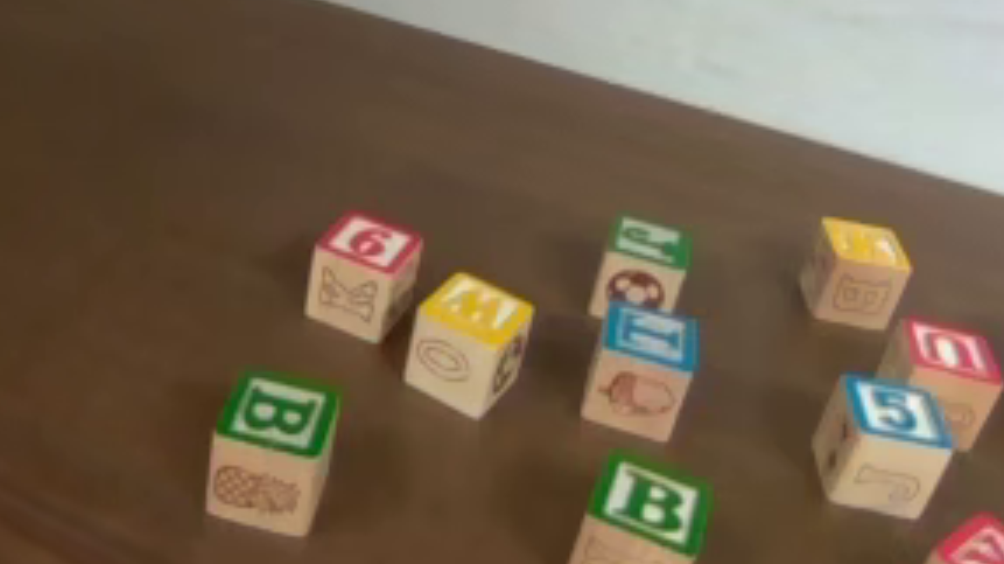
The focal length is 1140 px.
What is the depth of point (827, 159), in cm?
58.5
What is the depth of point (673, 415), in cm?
37.0
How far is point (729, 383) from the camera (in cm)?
41.0
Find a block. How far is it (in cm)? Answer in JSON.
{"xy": [638, 544], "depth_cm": 29.9}
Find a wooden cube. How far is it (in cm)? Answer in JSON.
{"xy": [271, 432], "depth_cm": 31.0}
